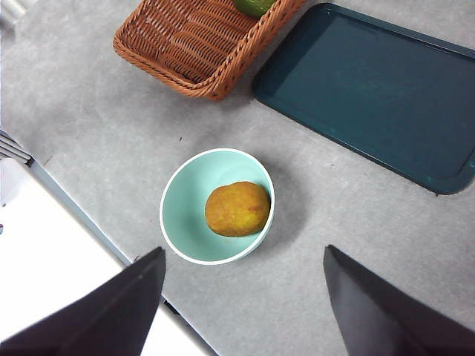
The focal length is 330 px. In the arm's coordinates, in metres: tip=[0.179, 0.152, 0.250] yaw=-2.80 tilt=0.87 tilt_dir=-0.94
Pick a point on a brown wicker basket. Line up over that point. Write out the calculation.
Brown wicker basket: at (201, 40)
Where the gripper would land: (319, 309)
Offset right in the picture ≈ -0.130 m
Offset up in the picture ≈ 0.360 m
Picture right, in the arm's axes = (cos(yaw), sin(yaw)) = (cos(-2.80), sin(-2.80)) = (-0.942, -0.335)
Picture up, in the arm's axes = (-sin(yaw), cos(yaw)) = (0.335, -0.942)
Move = offset right * picture right + offset up * picture up = -0.130 * (-0.942, -0.335) + 0.360 * (0.335, -0.942) = (0.243, -0.296) m
Target = tip + move = (0.179, 0.152) + (0.243, -0.296) = (0.422, -0.144) m
Distance to move = sqrt(0.243^2 + (-0.296)^2) = 0.383 m
Lined up before moving (within 0.02 m)? 0.383 >= 0.02, so no
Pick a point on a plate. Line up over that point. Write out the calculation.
Plate: at (371, 89)
Where the gripper would land: (319, 309)
Offset right in the picture ≈ 0.081 m
Offset up in the picture ≈ 0.232 m
Picture right, in the arm's axes = (cos(yaw), sin(yaw)) = (cos(-2.80), sin(-2.80)) = (-0.942, -0.335)
Picture up, in the arm's axes = (-sin(yaw), cos(yaw)) = (0.335, -0.942)
Move = offset right * picture right + offset up * picture up = 0.081 * (-0.942, -0.335) + 0.232 * (0.335, -0.942) = (0.001, -0.246) m
Target = tip + move = (0.179, 0.152) + (0.001, -0.246) = (0.180, -0.094) m
Distance to move = sqrt(0.001^2 + (-0.246)^2) = 0.246 m
Lined up before moving (within 0.02 m)? 0.246 >= 0.02, so no
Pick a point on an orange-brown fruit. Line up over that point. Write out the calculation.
Orange-brown fruit: at (238, 210)
Where the gripper would land: (319, 309)
Offset right in the picture ≈ -0.063 m
Offset up in the picture ≈ 0.087 m
Picture right, in the arm's axes = (cos(yaw), sin(yaw)) = (cos(-2.80), sin(-2.80)) = (-0.942, -0.335)
Picture up, in the arm's axes = (-sin(yaw), cos(yaw)) = (0.335, -0.942)
Move = offset right * picture right + offset up * picture up = -0.063 * (-0.942, -0.335) + 0.087 * (0.335, -0.942) = (0.088, -0.061) m
Target = tip + move = (0.179, 0.152) + (0.088, -0.061) = (0.267, 0.091) m
Distance to move = sqrt(0.088^2 + (-0.061)^2) = 0.107 m
Lined up before moving (within 0.02 m)? 0.107 >= 0.02, so no
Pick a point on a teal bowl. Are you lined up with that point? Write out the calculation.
Teal bowl: at (177, 216)
Where the gripper would land: (319, 309)
Offset right in the picture ≈ -0.136 m
Offset up in the picture ≈ 0.092 m
Picture right, in the arm's axes = (cos(yaw), sin(yaw)) = (cos(-2.80), sin(-2.80)) = (-0.942, -0.335)
Picture up, in the arm's axes = (-sin(yaw), cos(yaw)) = (0.335, -0.942)
Move = offset right * picture right + offset up * picture up = -0.136 * (-0.942, -0.335) + 0.092 * (0.335, -0.942) = (0.159, -0.041) m
Target = tip + move = (0.179, 0.152) + (0.159, -0.041) = (0.338, 0.111) m
Distance to move = sqrt(0.159^2 + (-0.041)^2) = 0.164 m
Lined up (within 0.02 m)? 0.164 >= 0.02, so no
